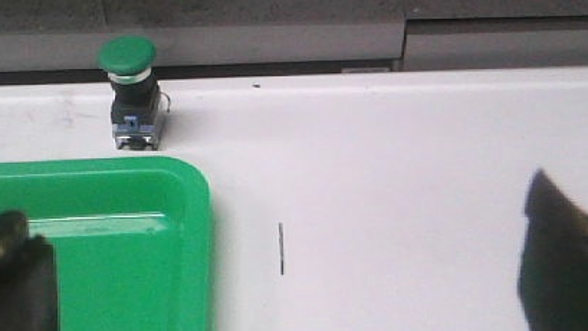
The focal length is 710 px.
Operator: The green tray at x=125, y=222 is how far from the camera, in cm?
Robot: About 44.8 centimeters
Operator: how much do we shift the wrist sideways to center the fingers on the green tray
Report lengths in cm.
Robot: 9.5 centimeters to the left
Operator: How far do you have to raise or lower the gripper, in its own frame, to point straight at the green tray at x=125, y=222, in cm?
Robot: 18.1 centimeters down
